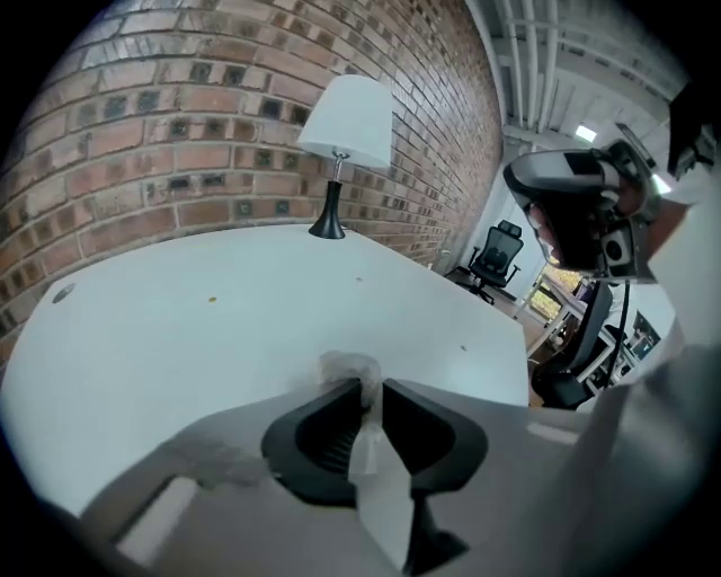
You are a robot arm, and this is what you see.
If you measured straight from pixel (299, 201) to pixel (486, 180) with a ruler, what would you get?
roughly 2520 millimetres
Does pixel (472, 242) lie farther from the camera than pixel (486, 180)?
Yep.
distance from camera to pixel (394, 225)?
825 millimetres.
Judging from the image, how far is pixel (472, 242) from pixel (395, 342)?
~3252 millimetres
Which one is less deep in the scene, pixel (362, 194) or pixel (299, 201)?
Pixel (299, 201) is in front.
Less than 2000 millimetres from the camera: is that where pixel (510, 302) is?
Nope.
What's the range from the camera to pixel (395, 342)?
Somewhere near 177 millimetres.
